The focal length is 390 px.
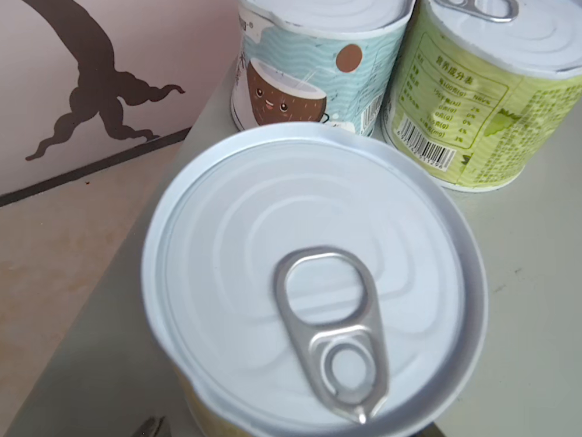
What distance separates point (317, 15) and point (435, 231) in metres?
0.088

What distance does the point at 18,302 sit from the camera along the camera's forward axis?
480mm

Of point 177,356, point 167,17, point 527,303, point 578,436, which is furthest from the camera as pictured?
point 167,17

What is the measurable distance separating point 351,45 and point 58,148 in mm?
588

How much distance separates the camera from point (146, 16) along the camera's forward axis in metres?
0.538

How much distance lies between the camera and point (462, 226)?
94mm

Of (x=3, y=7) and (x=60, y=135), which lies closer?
(x=3, y=7)

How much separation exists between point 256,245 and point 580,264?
0.510 feet

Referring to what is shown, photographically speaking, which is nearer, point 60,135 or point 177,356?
point 177,356

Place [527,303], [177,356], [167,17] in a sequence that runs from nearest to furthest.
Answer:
[177,356] < [527,303] < [167,17]

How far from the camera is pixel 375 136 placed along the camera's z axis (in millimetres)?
199

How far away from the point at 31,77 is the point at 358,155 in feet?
1.836

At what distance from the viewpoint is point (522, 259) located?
16.8 cm

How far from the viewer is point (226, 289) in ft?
0.257

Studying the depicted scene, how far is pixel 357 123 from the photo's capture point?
6.84 inches

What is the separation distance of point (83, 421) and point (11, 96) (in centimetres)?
53.5

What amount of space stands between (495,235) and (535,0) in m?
0.092

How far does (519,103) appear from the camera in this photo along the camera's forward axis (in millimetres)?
149

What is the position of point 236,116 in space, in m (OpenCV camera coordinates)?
(-0.027, -0.047, 0.192)

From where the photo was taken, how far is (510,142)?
16.4 cm

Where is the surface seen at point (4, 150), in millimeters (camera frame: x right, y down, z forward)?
(-406, -90, 543)

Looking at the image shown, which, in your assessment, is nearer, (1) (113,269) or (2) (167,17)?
(1) (113,269)

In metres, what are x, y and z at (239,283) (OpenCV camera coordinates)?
(-0.011, 0.012, 0.080)
